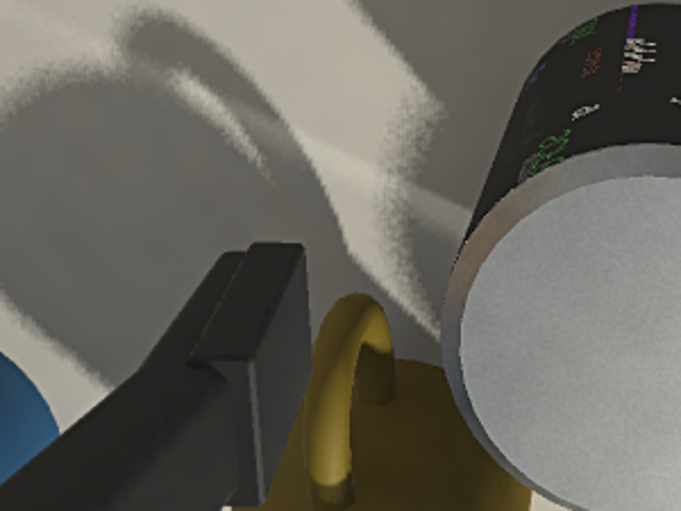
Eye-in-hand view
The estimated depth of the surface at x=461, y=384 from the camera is 0.25 metres.
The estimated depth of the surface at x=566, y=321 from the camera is 0.24 metres.
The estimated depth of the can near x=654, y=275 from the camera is 0.23 metres.
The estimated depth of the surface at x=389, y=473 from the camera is 0.33 metres.
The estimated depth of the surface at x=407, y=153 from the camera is 0.35 metres.
